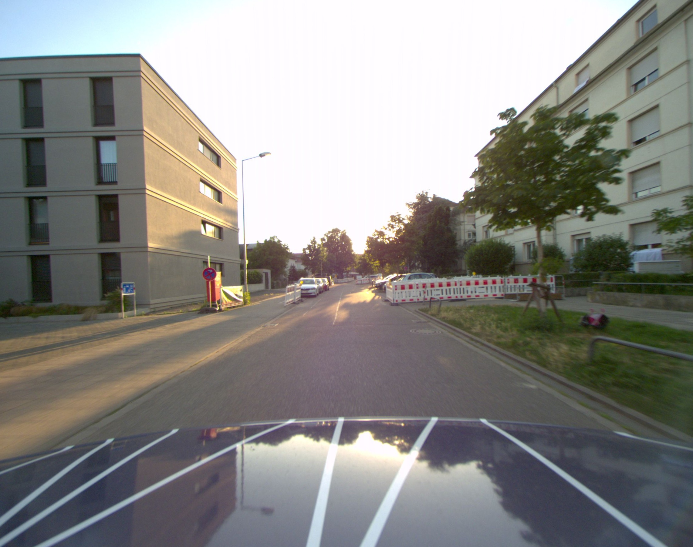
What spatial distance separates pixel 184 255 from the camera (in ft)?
54.4

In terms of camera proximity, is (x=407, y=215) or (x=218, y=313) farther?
(x=407, y=215)

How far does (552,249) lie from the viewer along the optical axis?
20.0 metres

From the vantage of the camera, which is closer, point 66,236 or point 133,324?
point 133,324

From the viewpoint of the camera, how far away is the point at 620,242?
1469 centimetres

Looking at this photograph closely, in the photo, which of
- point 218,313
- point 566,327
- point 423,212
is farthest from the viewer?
point 423,212

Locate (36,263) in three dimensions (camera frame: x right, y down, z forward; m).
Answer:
(-15.55, -0.47, 13.54)

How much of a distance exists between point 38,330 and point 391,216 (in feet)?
75.5

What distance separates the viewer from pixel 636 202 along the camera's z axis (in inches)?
633

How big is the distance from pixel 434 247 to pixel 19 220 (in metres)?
35.5

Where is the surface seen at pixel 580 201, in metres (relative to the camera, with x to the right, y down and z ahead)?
(4.48, -1.37, 5.41)

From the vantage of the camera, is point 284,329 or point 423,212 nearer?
point 284,329

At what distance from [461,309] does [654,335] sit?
5.65 m

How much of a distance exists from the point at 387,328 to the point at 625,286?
8.77 meters

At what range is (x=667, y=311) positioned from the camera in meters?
8.40

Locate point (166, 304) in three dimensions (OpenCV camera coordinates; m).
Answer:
(-9.78, 1.71, 14.76)

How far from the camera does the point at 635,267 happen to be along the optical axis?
13.5 m

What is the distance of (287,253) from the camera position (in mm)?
50446

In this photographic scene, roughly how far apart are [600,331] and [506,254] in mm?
20586

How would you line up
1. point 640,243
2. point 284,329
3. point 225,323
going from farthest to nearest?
1. point 640,243
2. point 225,323
3. point 284,329

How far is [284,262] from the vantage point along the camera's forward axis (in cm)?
4694

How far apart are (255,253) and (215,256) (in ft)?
85.0

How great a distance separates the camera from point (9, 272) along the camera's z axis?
13.4 m
